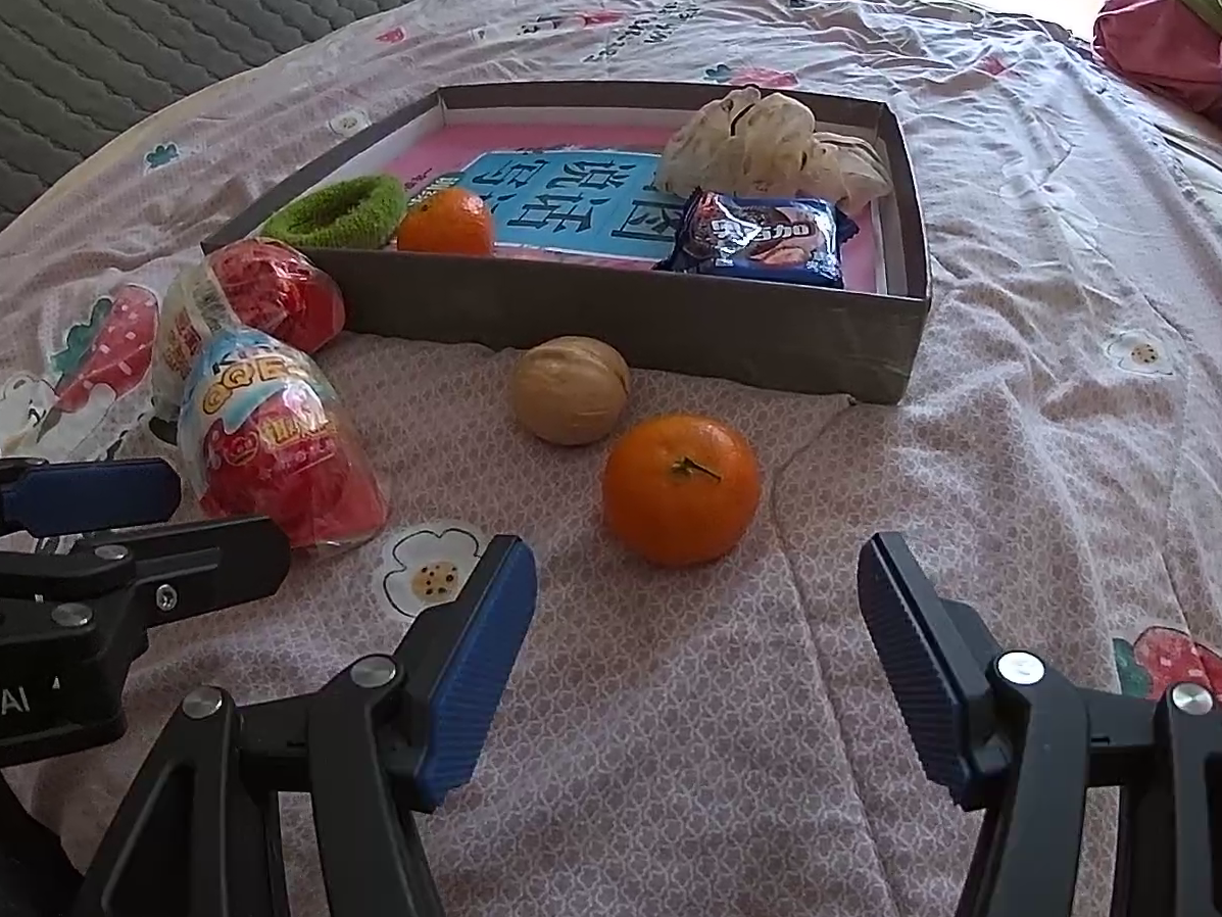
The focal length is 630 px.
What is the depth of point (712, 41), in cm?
54.5
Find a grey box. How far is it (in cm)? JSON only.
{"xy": [606, 312], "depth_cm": 19.4}
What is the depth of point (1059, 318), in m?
0.236
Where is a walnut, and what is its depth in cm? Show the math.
Pixel: (573, 389)
Edge pixels: (509, 391), (630, 391)
Size in pixels = 630 - 509 = 121 px
Real size ≈ 3.5 cm
Distance = focal length * real size / size in pixels = 630 * 3.5 / 121 = 18.2 cm
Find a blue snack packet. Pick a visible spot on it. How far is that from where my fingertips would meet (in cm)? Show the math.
Where the fingertips would meet: pixel (707, 555), depth ≈ 12.9 cm
Blue snack packet: pixel (765, 241), depth ≈ 20.6 cm
Ahead = object depth - fingertip depth = 20.6 - 12.9 = 7.7 cm
Right of the fingertips ≈ 2.0 cm
Down from the fingertips ≈ -8.4 cm
Distance = sqrt(ahead^2 + right^2 + down^2) = sqrt(7.7^2 + 2.0^2 + (-8.4)^2) = 11.6 cm
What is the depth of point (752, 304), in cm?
18.2
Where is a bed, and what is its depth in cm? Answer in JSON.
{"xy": [1066, 241], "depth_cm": 28.2}
